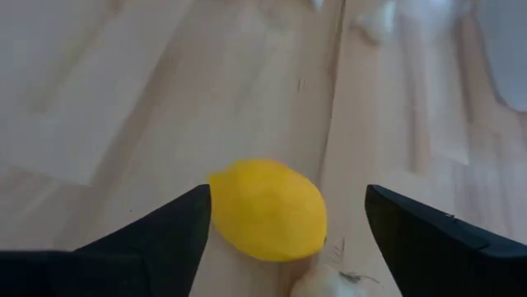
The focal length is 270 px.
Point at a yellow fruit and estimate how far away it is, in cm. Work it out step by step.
Pixel: (268, 201)
Edge pixels: (265, 160), (272, 260)
Size in the image = sqrt((272 - 265)**2 + (260 - 160)**2) = 100 px
True size ~ 5.1 cm
Depth = focal length * true size / size in the image = 270 * 5.1 / 100 = 13.8 cm
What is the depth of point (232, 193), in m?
0.13
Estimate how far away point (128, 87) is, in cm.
18.4
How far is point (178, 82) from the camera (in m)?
0.20
